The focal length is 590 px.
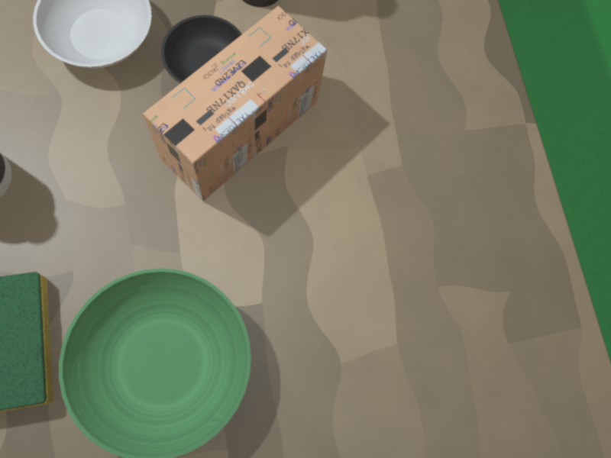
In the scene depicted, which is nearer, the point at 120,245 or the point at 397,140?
the point at 120,245

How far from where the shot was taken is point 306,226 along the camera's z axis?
57.7 centimetres

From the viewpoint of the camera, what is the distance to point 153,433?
19.59 inches

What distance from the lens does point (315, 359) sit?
1.774 ft

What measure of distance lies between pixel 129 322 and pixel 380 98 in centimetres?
33.5

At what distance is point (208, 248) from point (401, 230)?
0.19 metres

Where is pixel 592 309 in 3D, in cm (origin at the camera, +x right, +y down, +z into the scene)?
(27.7, 7.8, 57.5)

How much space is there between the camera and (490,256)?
1.911 feet

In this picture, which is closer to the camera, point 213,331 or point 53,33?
point 213,331

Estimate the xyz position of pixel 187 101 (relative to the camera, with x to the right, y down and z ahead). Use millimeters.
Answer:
(-99, -107, 500)

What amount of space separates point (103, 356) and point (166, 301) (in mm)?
70

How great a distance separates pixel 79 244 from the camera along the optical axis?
21.82 inches

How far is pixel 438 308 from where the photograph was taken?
563 millimetres

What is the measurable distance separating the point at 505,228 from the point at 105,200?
393 mm

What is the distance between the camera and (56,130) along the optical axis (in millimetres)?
585

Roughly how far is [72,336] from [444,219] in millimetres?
359

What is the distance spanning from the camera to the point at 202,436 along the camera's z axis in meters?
0.48

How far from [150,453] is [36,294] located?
6.65 inches

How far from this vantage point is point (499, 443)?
53.2 cm

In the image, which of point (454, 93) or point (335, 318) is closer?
point (335, 318)

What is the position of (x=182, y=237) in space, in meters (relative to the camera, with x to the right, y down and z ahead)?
(-0.117, 0.008, 0.564)
